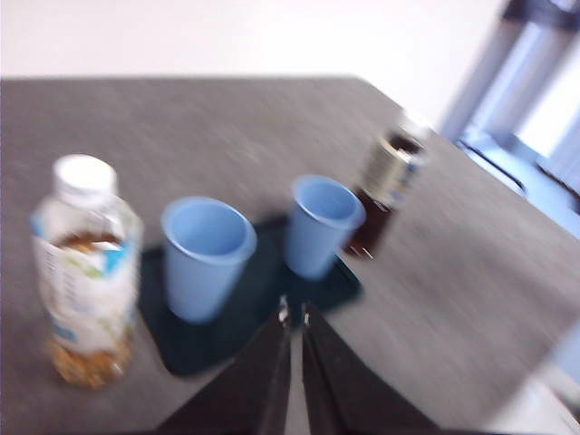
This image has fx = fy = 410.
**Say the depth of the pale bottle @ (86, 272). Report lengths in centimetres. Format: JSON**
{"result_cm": 27}

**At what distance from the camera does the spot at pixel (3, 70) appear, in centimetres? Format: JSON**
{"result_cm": 65}

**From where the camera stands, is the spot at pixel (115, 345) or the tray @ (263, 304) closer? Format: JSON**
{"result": "spot at pixel (115, 345)"}

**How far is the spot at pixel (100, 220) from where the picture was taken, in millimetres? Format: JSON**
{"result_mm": 270}

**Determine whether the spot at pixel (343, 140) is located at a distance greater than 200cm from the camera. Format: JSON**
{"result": false}

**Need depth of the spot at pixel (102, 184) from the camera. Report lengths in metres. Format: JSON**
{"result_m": 0.26}

